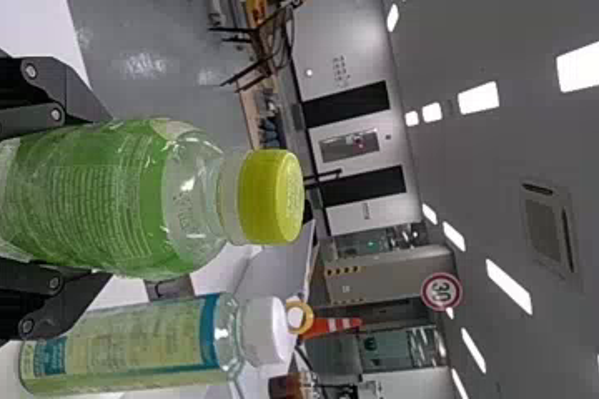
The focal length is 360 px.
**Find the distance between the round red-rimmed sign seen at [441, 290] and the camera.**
168.5in.

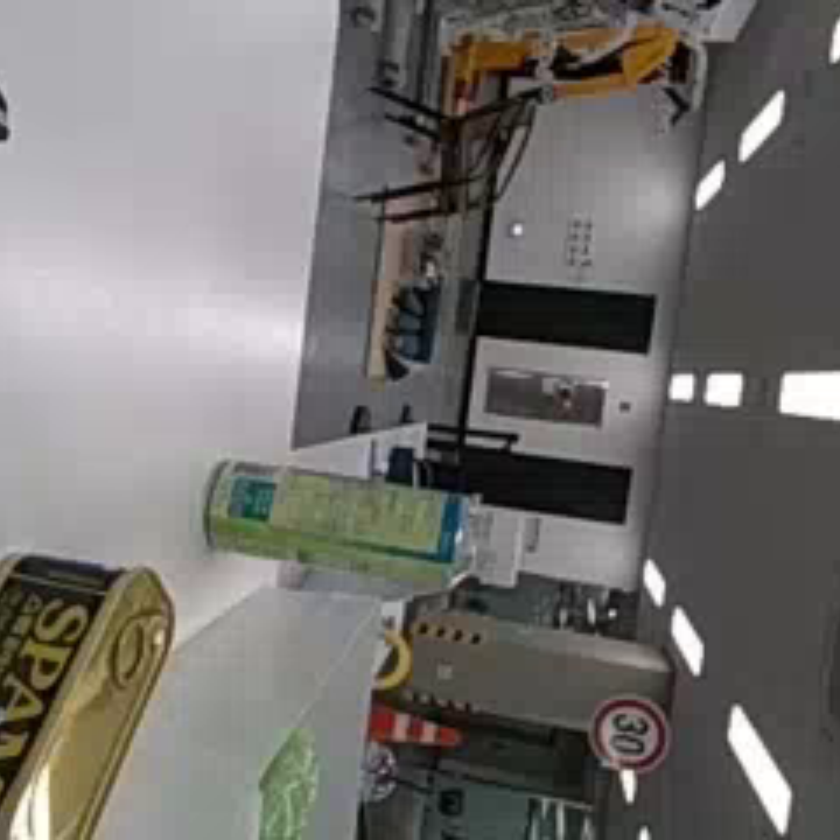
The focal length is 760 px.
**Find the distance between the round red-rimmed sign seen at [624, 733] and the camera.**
177.0in.

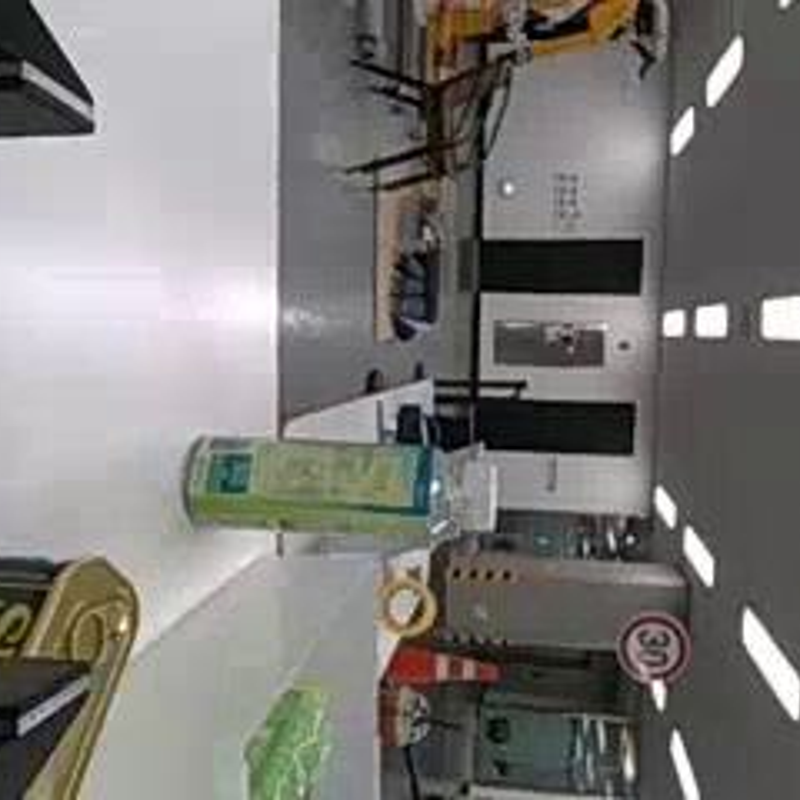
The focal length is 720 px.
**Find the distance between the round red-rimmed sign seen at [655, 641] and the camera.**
181.9in.

